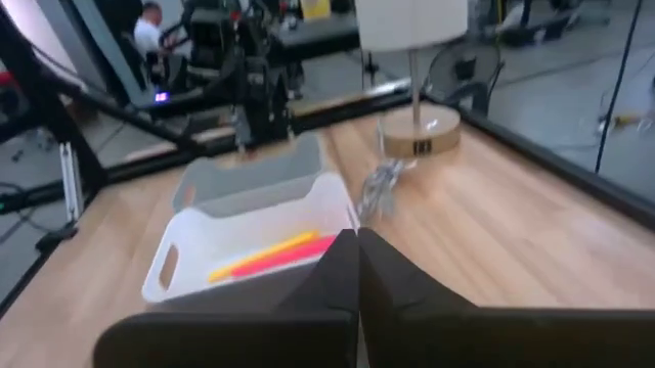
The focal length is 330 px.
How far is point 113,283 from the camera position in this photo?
0.422 m

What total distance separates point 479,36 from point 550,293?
13.825 feet

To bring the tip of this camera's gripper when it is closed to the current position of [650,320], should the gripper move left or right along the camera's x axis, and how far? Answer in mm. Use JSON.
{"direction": "right", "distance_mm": 26}

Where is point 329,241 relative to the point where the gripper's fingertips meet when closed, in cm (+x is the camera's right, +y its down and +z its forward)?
(-0.6, 4.2, 25.4)

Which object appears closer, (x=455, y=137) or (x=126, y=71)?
(x=455, y=137)

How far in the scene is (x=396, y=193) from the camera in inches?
18.27

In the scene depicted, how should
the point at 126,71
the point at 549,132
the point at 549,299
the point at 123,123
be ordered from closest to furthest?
the point at 549,299 → the point at 123,123 → the point at 549,132 → the point at 126,71

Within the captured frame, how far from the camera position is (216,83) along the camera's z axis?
49.2cm

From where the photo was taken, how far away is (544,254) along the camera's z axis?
0.328m

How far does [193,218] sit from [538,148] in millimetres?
465

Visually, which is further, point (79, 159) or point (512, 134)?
point (79, 159)

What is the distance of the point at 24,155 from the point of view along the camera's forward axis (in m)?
4.058

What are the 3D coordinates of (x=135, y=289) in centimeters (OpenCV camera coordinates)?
(-23.3, 12.7, 40.4)

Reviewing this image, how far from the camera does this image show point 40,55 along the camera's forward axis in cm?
58.7

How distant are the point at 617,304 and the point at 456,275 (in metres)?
0.125

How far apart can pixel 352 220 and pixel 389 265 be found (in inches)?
10.57

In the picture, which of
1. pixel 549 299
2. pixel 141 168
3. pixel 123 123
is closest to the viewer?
pixel 549 299

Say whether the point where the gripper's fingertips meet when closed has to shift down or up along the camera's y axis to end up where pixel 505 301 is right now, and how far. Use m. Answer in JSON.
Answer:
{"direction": "down", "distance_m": 0.085}

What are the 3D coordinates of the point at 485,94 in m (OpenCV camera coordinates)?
(0.327, -0.187, 0.670)

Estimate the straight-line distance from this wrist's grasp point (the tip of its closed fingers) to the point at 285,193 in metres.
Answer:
0.275

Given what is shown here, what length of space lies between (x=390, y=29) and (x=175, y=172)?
500 millimetres

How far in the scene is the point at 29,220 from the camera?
66.2 cm

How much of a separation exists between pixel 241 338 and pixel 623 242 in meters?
0.417

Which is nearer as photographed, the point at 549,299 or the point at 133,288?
the point at 549,299

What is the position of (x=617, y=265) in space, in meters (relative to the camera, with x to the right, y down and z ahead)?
(0.270, 0.073, 0.302)

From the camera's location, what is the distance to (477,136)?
55.6cm

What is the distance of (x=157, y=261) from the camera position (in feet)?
1.028
